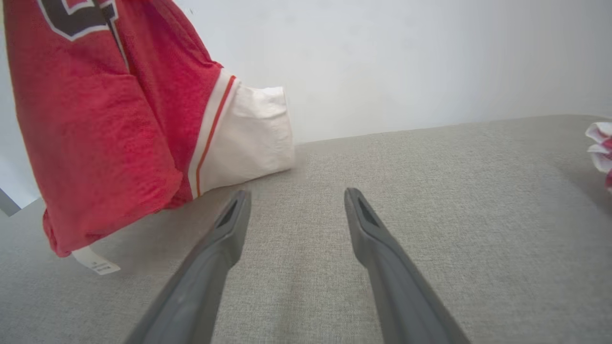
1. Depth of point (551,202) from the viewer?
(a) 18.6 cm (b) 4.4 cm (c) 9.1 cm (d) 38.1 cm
(a) 18.6 cm
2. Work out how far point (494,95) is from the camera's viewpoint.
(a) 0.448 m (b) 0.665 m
(a) 0.448 m
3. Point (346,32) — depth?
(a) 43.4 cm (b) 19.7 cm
(a) 43.4 cm
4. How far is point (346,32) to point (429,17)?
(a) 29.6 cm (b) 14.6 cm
(b) 14.6 cm
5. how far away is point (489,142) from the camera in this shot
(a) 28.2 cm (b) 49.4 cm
(a) 28.2 cm
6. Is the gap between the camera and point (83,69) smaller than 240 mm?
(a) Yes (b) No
(a) Yes
